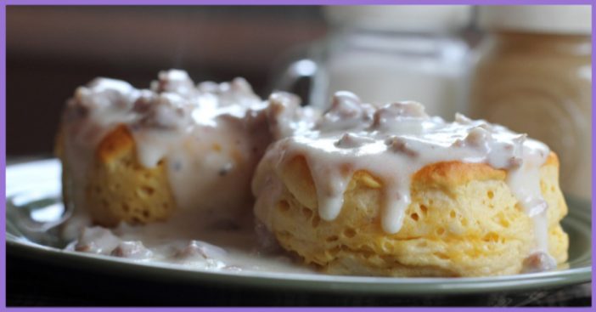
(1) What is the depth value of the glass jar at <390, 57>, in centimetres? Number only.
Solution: 61.4
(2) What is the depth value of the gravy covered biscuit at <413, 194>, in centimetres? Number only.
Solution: 35.9
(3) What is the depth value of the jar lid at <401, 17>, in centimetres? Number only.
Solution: 60.4
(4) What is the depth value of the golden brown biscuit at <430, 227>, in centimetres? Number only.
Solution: 35.8
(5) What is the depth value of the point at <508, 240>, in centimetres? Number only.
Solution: 36.8
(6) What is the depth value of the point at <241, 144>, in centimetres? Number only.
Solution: 41.6
